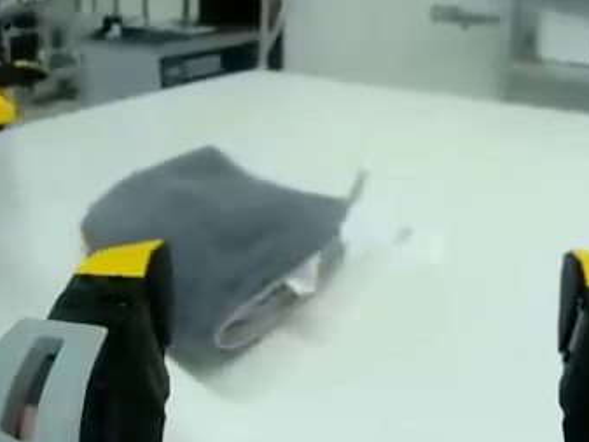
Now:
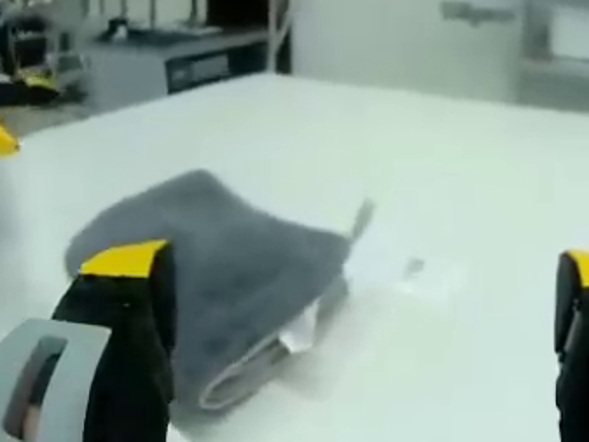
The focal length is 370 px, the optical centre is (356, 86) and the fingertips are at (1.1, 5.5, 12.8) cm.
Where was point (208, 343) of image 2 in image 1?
[222, 285]
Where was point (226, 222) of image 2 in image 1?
[231, 188]
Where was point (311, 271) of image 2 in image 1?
[312, 229]
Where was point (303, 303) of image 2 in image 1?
[305, 255]
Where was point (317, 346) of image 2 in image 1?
[319, 293]
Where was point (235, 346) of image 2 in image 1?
[248, 287]
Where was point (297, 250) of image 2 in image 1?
[298, 211]
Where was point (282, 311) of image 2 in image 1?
[286, 261]
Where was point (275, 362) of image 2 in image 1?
[280, 309]
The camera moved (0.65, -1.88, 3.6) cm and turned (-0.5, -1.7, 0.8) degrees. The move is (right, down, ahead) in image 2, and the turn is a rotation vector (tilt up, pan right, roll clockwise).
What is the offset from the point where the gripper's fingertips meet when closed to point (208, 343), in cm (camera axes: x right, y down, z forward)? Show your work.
Match in image 1: (222, 285)
Lens distortion: too large to triangulate
Depth by eye ≈ 14.0 cm
Right of the camera ≈ -7.4 cm
Down from the camera ≈ 12.8 cm
From the fingertips = (right, down, depth) - fingertips = (-7.4, 12.8, 14.0) - (1.1, 5.5, 12.8) = (-8.5, 7.3, 1.2) cm
Is that point where the fingertips would close? no
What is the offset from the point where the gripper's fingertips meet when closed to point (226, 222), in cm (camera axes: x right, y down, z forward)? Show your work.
Match in image 1: (231, 188)
Lens distortion: too large to triangulate
Depth by eye ≈ 24.8 cm
Right of the camera ≈ -9.6 cm
Down from the camera ≈ 10.1 cm
From the fingertips = (right, down, depth) - fingertips = (-9.6, 10.1, 24.8) - (1.1, 5.5, 12.8) = (-10.7, 4.6, 12.0) cm
Is that point where the fingertips would close? no
